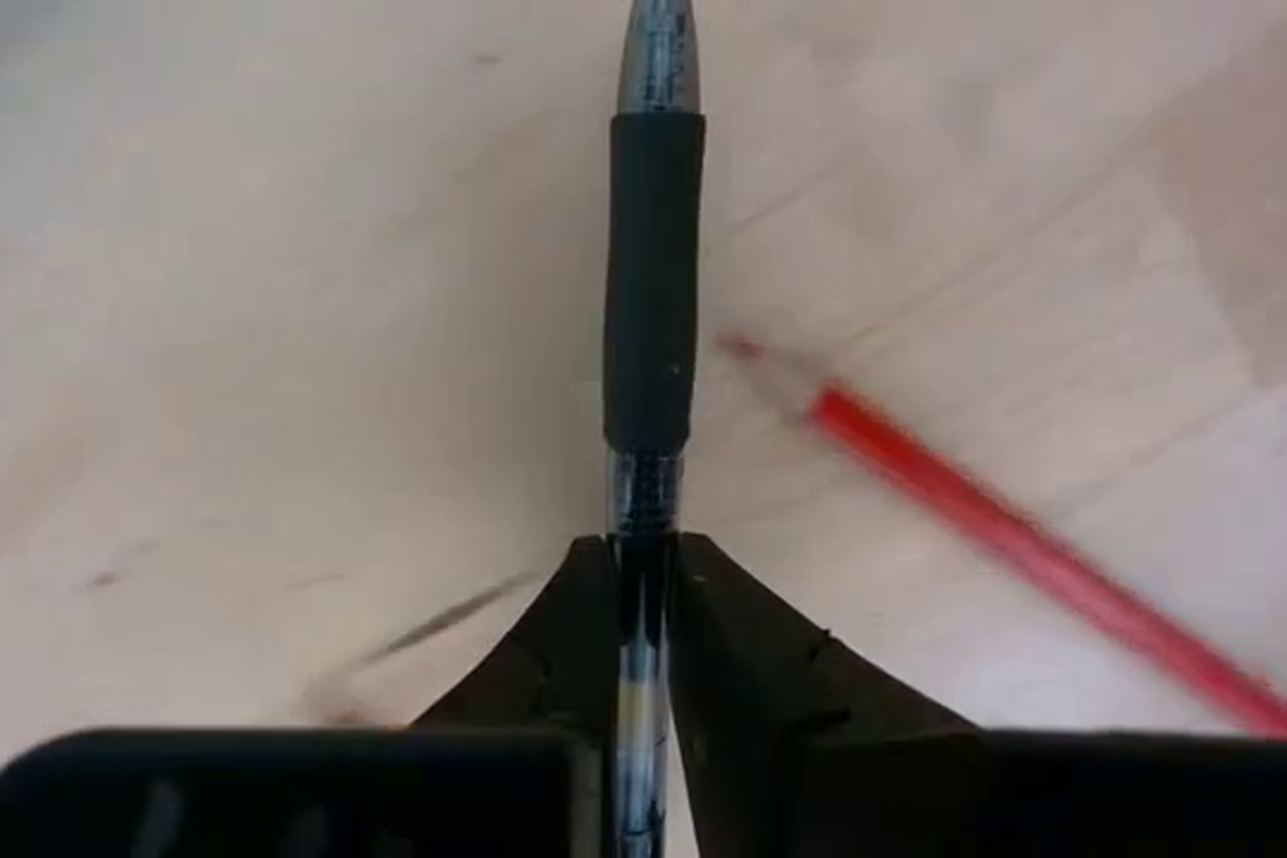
Roughly how long would you say the black rubber grip is?
3.6 cm
